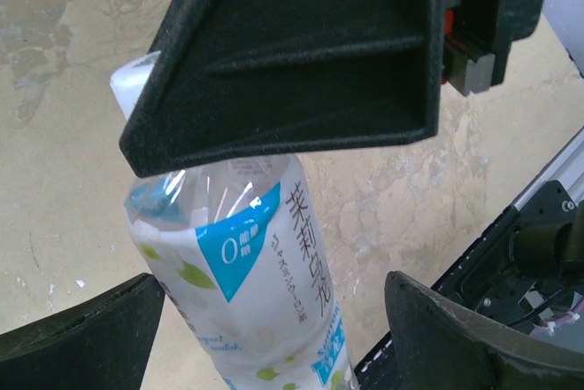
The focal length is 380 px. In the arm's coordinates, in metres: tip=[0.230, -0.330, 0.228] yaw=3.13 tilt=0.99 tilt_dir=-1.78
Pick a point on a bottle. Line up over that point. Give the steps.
Bottle: at (222, 221)
Going straight down, the gripper lands at: (273, 278)
Gap right in the image ≈ -0.025 m
Gap up in the image ≈ 0.017 m
Image right, in the arm's axes = (cos(yaw), sin(yaw)) = (cos(3.13), sin(3.13)) = (-1.000, 0.012)
Image up, in the arm's axes = (-sin(yaw), cos(yaw)) = (-0.012, -1.000)
Move = gap right * image right + gap up * image up = -0.025 * (-1.000, 0.012) + 0.017 * (-0.012, -1.000) = (0.025, -0.017) m
Target = tip + move = (0.230, -0.330) + (0.025, -0.017) = (0.255, -0.347) m
Length of the move = sqrt(0.025^2 + (-0.017)^2) = 0.030 m
Lined up to begin with (within 0.02 m)? 0.030 >= 0.02, so no
